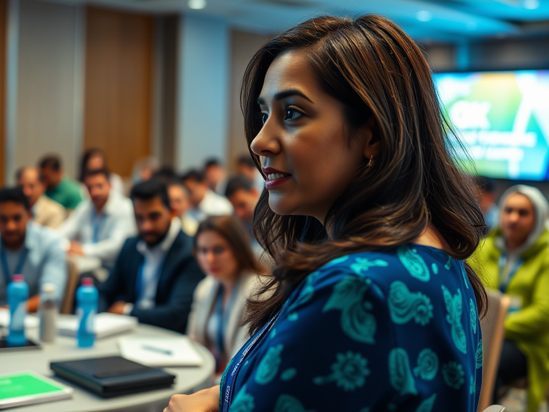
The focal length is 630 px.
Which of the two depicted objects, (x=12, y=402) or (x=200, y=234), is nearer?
(x=12, y=402)

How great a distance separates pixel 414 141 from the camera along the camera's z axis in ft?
3.24

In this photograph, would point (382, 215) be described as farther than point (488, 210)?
No

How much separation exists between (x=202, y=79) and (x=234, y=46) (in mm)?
1147

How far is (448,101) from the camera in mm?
7872

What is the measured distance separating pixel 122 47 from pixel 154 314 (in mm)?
7415

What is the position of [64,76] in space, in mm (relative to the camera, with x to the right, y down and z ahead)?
(-3114, -1916, 9266)

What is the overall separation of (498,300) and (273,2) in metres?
7.50

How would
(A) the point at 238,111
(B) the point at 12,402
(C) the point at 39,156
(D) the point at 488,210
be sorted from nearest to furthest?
(B) the point at 12,402 < (D) the point at 488,210 < (C) the point at 39,156 < (A) the point at 238,111

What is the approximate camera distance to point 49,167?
7.36 m

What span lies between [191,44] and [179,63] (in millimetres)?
380

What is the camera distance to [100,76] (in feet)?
31.8

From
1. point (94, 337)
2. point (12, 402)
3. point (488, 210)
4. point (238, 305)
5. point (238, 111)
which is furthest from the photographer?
point (238, 111)

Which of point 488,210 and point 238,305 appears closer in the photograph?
point 238,305

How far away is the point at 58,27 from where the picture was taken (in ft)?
30.0

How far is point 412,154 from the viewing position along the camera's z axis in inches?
38.2

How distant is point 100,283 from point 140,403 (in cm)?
302

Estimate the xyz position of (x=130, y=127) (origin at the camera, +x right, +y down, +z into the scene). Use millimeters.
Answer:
(-2334, -1276, 10136)

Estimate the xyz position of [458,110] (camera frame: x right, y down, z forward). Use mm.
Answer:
(2347, -1216, 8007)

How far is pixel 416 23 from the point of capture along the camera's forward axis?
35.7 ft

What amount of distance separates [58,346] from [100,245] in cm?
305

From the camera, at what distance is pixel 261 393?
0.80 metres

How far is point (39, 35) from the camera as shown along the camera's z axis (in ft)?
29.5
